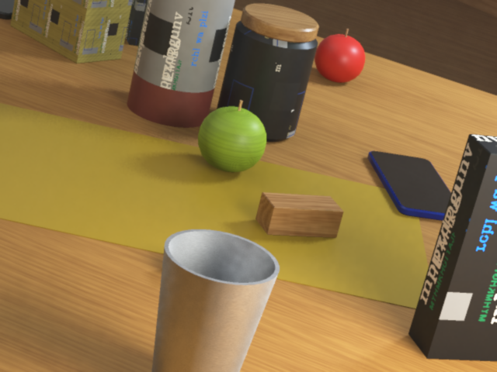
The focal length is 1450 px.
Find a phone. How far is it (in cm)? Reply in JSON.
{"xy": [411, 184], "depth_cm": 148.6}
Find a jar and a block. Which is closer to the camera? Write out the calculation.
Jar: at (270, 67), depth ≈ 149.1 cm
Block: at (299, 215), depth ≈ 131.3 cm
Depths: 131.3 < 149.1
Answer: block
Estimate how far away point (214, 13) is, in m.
1.471
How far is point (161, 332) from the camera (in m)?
0.995
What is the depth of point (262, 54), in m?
1.488
